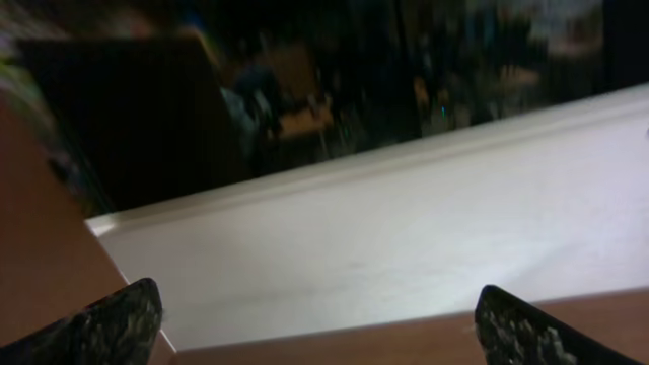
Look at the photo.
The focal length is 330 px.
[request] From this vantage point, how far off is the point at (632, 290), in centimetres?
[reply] Estimated at 63.6 centimetres.
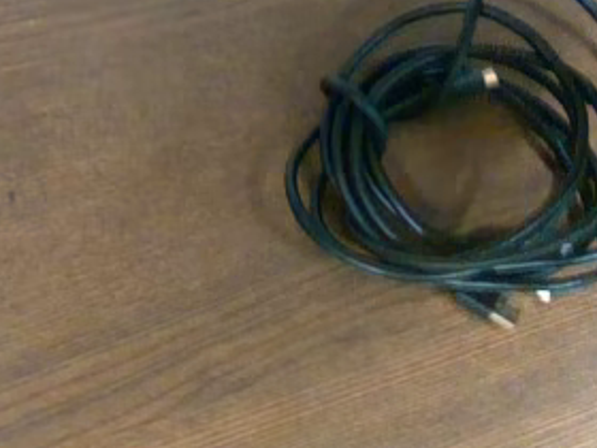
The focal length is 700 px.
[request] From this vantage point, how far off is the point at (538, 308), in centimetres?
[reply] Estimated at 31.5 centimetres.
